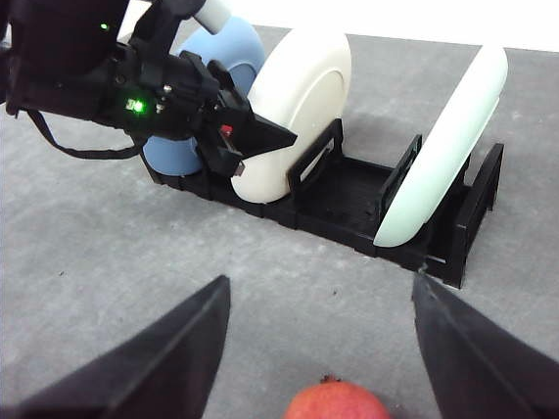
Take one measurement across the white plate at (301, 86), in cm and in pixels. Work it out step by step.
True span ≈ 16.2 cm
Edges: (279, 197), (309, 29)
Apparent span = √((309 − 279)² + (197 − 29)²) = 171 px
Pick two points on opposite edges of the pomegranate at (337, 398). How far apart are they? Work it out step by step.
True span ≈ 5.4 cm
Edges: (293, 398), (378, 398)
Apparent span = 378 − 293 = 85 px
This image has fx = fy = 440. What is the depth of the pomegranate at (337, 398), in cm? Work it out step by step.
Distance from the camera = focal length × true span ÷ apparent span = 440 × 5.4 ÷ 85 = 28.0 cm
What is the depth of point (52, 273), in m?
0.477
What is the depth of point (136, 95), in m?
0.313
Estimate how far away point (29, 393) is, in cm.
37.6
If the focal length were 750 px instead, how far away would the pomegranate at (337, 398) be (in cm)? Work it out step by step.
Distance from the camera = focal length × true span ÷ apparent span = 750 × 5.4 ÷ 85 = 47.6 cm
